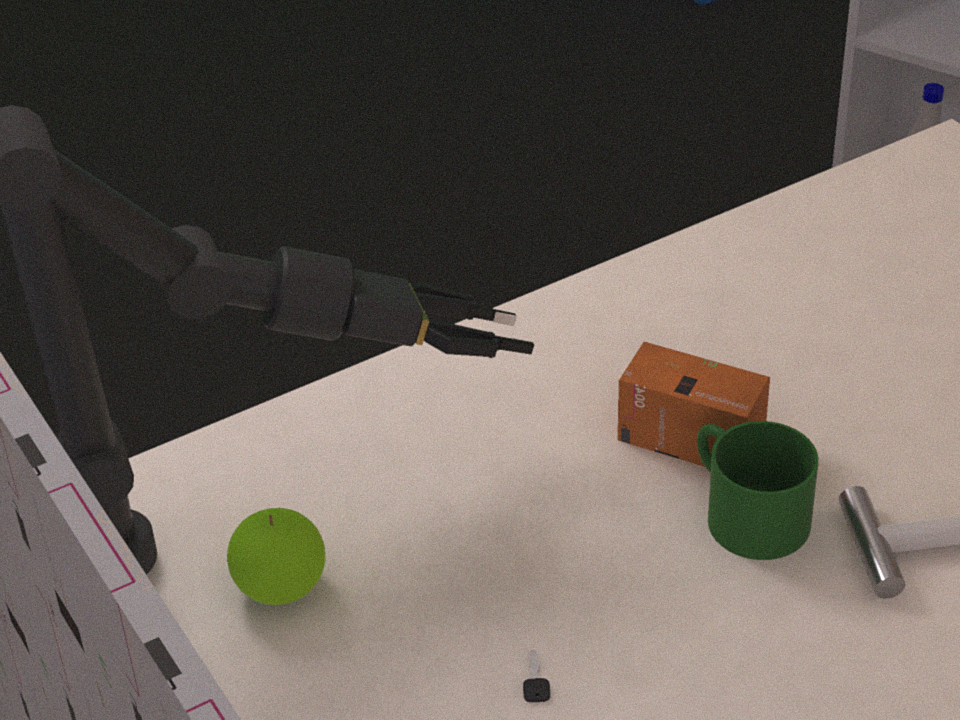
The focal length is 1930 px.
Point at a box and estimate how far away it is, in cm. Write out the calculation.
Position in the image: (684, 400)
Endpoints: (618, 388), (741, 422)
Size in the image = √((741 − 618)² + (422 − 388)²) = 128 px
Physical size ≈ 11.7 cm
Depth = focal length × physical size ÷ size in the image = 1930 × 11.7 ÷ 128 = 176.4 cm
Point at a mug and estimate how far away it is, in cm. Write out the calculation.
Position in the image: (764, 469)
Endpoints: (755, 421), (765, 559)
Size in the image = √((765 − 755)² + (559 − 421)²) = 138 px
Physical size ≈ 12.1 cm
Depth = focal length × physical size ÷ size in the image = 1930 × 12.1 ÷ 138 = 169.2 cm
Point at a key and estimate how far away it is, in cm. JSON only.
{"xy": [535, 682], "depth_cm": 157.3}
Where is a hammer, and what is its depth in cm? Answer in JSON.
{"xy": [890, 539], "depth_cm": 165.6}
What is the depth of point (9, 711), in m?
1.631
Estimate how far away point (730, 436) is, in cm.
168.5
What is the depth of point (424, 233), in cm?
355.8
